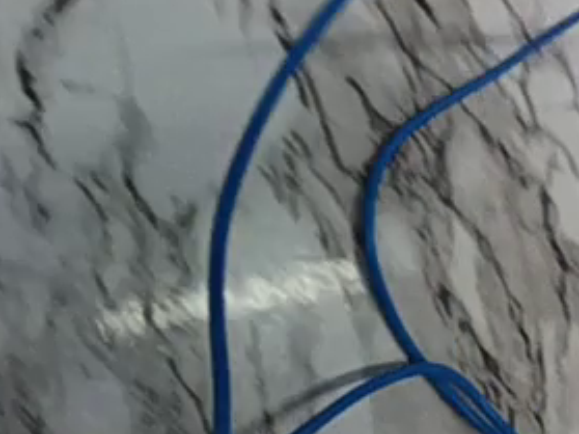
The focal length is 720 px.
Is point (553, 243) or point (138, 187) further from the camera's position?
point (553, 243)

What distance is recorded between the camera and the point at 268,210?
107mm

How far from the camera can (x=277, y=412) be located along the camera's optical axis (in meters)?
0.10

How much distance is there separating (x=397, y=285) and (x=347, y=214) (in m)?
0.01

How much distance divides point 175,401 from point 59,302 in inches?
0.85

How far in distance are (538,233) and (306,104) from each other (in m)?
0.05

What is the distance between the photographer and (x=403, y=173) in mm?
116

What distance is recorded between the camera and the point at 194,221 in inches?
4.06

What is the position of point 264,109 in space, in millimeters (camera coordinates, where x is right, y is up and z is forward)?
(-4, 16, 109)

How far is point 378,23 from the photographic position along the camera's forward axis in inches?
4.66

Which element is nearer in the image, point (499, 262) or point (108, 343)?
point (108, 343)

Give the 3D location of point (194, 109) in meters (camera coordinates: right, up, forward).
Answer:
(-0.014, 0.016, 0.105)

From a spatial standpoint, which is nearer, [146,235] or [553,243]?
[146,235]

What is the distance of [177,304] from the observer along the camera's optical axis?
10.1cm

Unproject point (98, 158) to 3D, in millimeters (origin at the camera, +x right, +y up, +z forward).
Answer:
(-27, 8, 99)

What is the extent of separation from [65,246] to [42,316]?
0.034 feet

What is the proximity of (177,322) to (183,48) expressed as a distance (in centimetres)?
4.1

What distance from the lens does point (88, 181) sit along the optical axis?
9.8cm

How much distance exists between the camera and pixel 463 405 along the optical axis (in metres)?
0.11

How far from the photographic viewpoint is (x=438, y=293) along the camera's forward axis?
0.12 m
